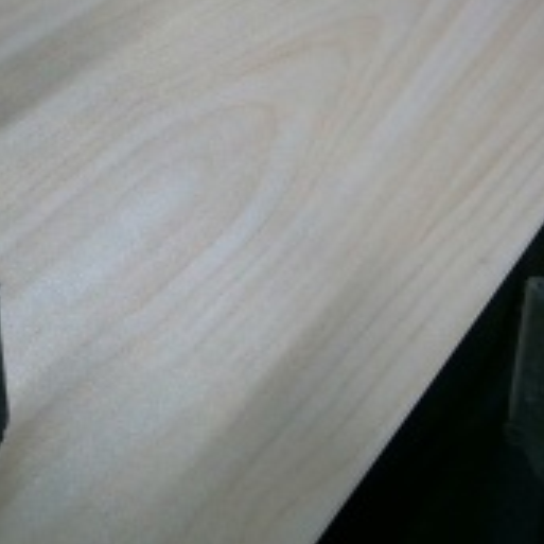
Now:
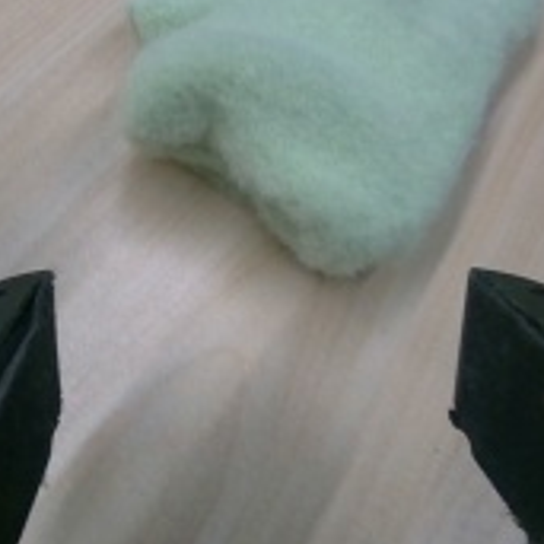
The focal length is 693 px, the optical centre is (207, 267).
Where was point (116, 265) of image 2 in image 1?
[173, 28]
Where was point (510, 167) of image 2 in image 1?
[515, 23]
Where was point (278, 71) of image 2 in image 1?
out of view
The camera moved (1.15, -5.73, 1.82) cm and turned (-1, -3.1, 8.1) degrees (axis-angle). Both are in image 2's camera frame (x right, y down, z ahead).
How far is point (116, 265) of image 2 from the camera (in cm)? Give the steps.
Same point in image 1: (173, 28)
Lens distortion: small
Corrected for the turn = (173, 28) rotated by (1, 3.1, -8.1) degrees = (176, 20)
Parallax in y = 20 - 265 = -245 px
Pixels from centre = 20 - 267 = -247 px
Depth = (focal length * move down - pixels from centre * move ahead) / parallax = (693 * (-5.73) - (-247) * 1.82) / (-245) = (-3970.89 - (-449.54)) / (-245) = -3521.35 / (-245) = 14.4 cm
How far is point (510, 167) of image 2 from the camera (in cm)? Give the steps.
Same point in image 1: (515, 23)
Lens distortion: small
Corrected for the turn = (515, 23) rotated by (1, 3.1, -8.1) degrees = (523, -42)
Parallax in y = -42 - 167 = -209 px
Pixels from centre = -42 - 267 = -309 px
Depth = (focal length * move down - pixels from centre * move ahead) / parallax = (693 * (-5.73) - (-309) * 1.82) / (-209) = (-3970.89 - (-562.38)) / (-209) = -3408.51 / (-209) = 16.3 cm
